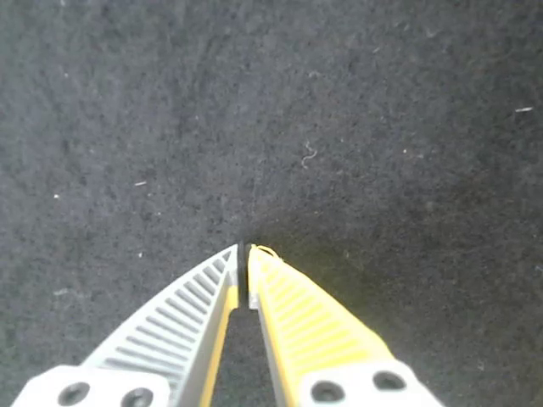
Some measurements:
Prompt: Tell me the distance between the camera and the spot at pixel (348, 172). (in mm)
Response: 117 mm.

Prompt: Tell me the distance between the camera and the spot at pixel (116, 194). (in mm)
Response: 121 mm.

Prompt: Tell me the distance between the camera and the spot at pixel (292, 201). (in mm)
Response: 120 mm.

